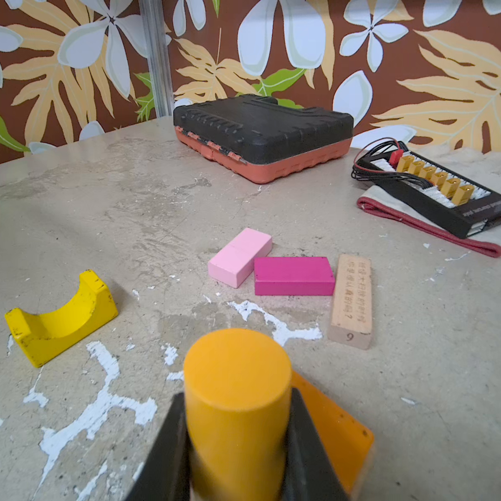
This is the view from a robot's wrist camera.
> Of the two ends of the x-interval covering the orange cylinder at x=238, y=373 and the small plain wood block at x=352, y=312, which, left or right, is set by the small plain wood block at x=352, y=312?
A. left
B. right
B
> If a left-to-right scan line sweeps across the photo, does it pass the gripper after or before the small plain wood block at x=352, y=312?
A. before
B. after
A
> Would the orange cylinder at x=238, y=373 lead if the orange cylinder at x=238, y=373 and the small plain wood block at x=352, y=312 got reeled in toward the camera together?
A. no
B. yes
B
